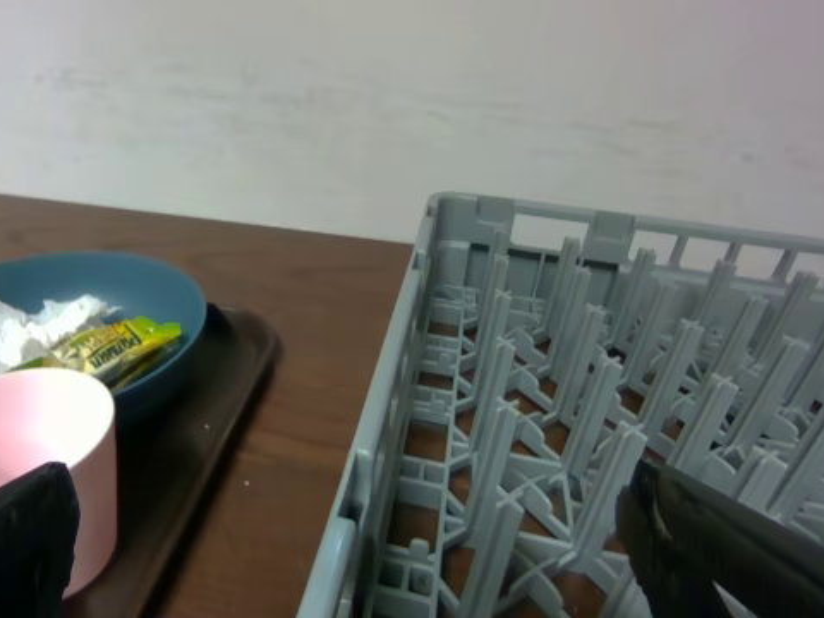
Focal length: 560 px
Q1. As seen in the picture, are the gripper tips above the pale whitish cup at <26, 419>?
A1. No.

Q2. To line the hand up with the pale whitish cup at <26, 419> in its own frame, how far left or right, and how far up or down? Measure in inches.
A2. You'd move 5.6 in left and 3.1 in down.

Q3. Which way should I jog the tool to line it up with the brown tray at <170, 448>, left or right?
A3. Left, judging by the image.

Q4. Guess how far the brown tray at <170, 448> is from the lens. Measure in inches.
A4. Depth: 13.0 in.

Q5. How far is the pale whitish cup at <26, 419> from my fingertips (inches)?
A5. I estimate 8.2 in.

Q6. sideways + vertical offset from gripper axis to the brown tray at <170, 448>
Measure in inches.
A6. Move the gripper 4.0 in left and 5.6 in down.

